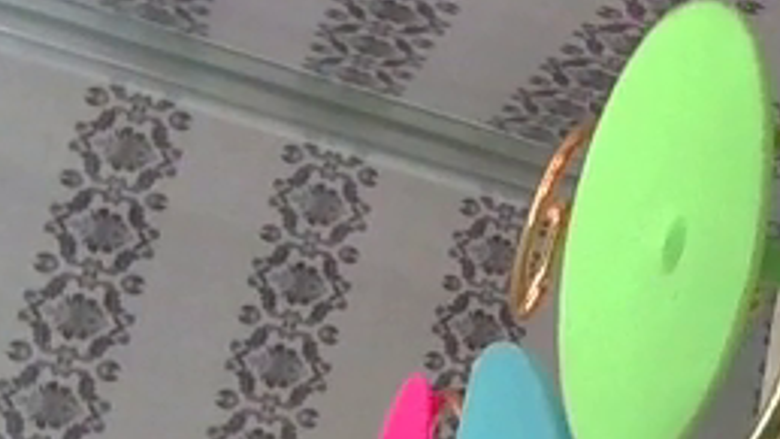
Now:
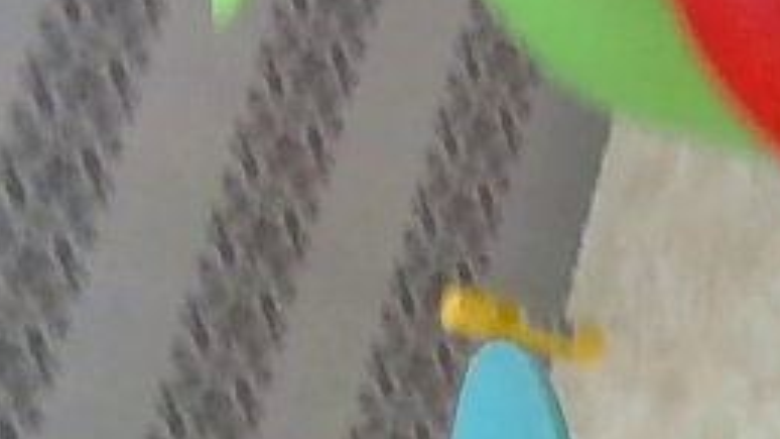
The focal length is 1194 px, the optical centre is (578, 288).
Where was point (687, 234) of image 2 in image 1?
out of view
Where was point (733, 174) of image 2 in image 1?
out of view
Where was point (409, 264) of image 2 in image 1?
out of view
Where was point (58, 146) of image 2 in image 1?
out of view
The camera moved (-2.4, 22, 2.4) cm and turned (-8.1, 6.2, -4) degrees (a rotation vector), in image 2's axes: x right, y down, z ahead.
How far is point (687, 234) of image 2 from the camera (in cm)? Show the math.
Same point in image 1: out of view, so can't triangulate
Depth ≈ 71.6 cm
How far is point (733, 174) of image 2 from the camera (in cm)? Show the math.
Same point in image 1: out of view, so can't triangulate
Depth ≈ 69.0 cm
